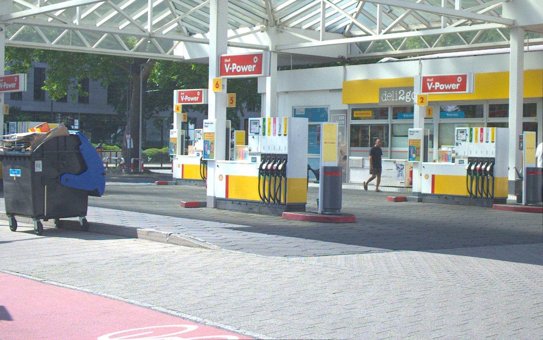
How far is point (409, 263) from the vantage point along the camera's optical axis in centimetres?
1135

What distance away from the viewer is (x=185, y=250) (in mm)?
12252

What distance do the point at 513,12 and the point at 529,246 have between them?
15.4 m

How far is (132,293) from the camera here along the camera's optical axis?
30.1 feet

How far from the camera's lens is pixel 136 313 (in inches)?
324

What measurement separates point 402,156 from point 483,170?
9145mm

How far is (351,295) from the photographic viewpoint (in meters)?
9.01

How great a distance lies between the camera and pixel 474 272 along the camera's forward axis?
10.6 metres

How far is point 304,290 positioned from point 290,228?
7.29m

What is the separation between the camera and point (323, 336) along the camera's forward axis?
723 centimetres

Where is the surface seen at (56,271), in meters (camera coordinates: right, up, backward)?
(-2.31, -1.13, -10.49)

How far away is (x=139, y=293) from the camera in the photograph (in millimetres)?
9192

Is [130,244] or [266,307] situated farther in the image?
[130,244]

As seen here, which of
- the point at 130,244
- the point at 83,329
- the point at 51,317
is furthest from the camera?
the point at 130,244

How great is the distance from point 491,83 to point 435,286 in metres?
21.4

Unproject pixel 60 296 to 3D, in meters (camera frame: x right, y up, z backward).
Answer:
(-1.95, -1.19, -9.00)

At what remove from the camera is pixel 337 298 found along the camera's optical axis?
878 cm

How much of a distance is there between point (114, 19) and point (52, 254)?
2624 centimetres

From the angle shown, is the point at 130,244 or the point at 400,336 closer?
the point at 400,336

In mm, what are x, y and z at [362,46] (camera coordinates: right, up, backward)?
(3715, 4801, -38910)

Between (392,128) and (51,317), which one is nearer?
(51,317)

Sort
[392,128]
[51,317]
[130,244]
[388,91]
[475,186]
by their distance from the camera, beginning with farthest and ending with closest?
1. [392,128]
2. [388,91]
3. [475,186]
4. [130,244]
5. [51,317]

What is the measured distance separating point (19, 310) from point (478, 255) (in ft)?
21.2
